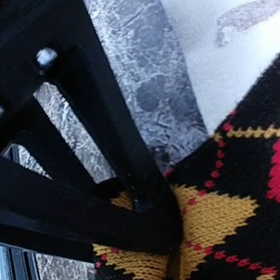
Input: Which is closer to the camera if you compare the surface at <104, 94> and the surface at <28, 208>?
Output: the surface at <28, 208>
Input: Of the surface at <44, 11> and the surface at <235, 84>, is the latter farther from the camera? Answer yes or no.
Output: yes
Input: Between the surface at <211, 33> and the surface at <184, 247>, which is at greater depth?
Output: the surface at <211, 33>
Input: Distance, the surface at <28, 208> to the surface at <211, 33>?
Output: 8.5 cm
